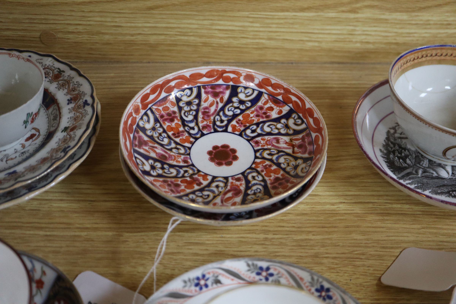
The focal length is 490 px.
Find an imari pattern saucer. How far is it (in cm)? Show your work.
Location: (222, 137)
Opposite edges: (120, 134), (326, 143)
Size in the image = √((326 - 120)² + (143 - 134)²) = 206 px
Real size ≈ 13.9 cm
Depth = focal length × real size / size in the image = 490 × 13.9 / 206 = 33.1 cm
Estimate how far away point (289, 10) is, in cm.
40.2
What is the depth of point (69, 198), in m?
0.31
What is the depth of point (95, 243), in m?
0.29
